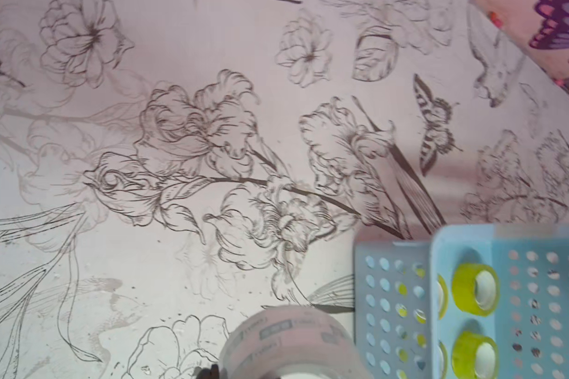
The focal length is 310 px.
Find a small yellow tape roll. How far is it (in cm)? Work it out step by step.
Position in the image: (476, 282)
Endpoints: (452, 282), (499, 295)
Span in the image = sqrt((499 - 452)**2 + (295 - 282)**2) = 49 px
True span ~ 5.1 cm
Distance from the camera = focal length * true span / span in the image = 310 * 5.1 / 49 = 32.3 cm
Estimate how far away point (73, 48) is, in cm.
20.8
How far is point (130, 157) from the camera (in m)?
0.218
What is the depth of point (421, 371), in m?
0.210
